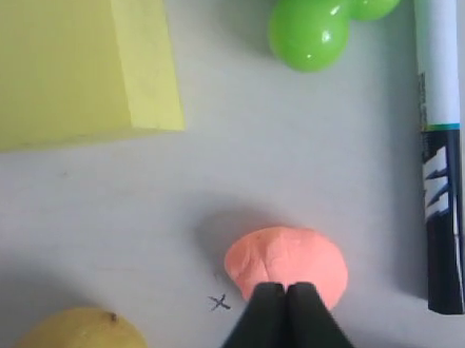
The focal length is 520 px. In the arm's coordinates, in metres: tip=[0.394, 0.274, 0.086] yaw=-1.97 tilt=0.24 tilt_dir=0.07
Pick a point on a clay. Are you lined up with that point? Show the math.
Clay: pixel (287, 257)
Where the gripper would land: (306, 229)
Offset right in the picture ~ -0.007 m
Offset up in the picture ~ -0.009 m
Picture right, in the arm's axes = (cos(yaw), sin(yaw)) = (cos(-1.97), sin(-1.97)) = (-0.389, -0.921)
Picture up, in the arm's axes = (-sin(yaw), cos(yaw)) = (0.921, -0.389)
Move = offset right * picture right + offset up * picture up = -0.007 * (-0.389, -0.921) + (-0.009) * (0.921, -0.389) = (-0.006, 0.010) m
Target = tip + move = (0.394, 0.274) + (-0.006, 0.010) = (0.388, 0.284) m
Distance to move = sqrt((-0.006)**2 + 0.010**2) = 0.012 m
Lined up (within 0.02 m)? 0.012 < 0.02, so yes
